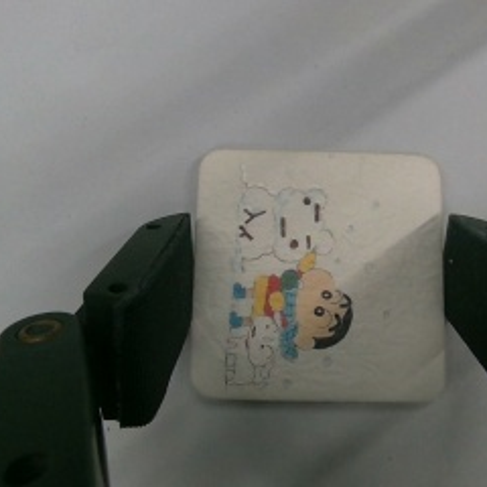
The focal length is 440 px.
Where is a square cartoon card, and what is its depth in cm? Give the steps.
Position in the image: (317, 321)
Endpoints: (317, 153), (317, 400)
Size in pixels = 400 − 153 = 247 px
Actual size ≈ 5.8 cm
Distance = focal length × actual size ÷ size in pixels = 440 × 5.8 ÷ 247 = 10.3 cm
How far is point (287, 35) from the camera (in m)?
0.113
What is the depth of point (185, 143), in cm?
10.9
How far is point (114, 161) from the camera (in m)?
0.109
